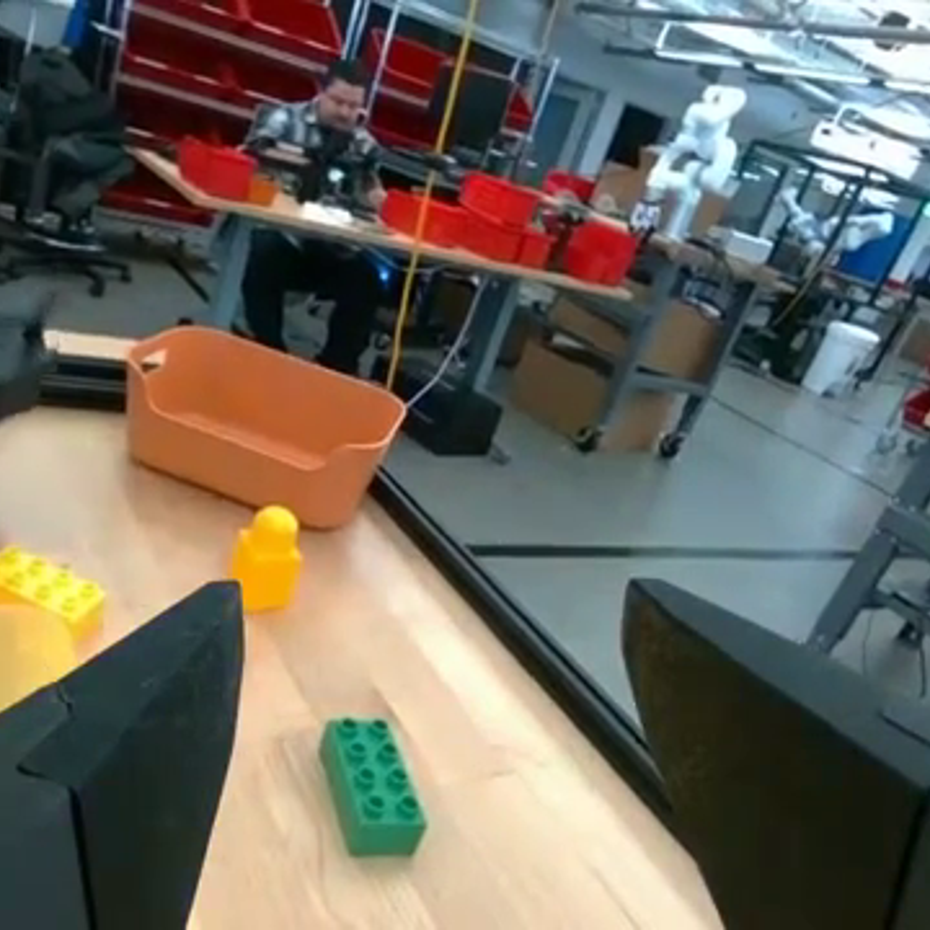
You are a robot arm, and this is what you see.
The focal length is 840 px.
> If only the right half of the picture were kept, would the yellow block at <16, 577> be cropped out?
yes
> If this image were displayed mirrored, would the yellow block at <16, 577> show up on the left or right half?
right
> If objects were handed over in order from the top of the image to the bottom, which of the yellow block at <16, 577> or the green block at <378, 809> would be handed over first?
the yellow block
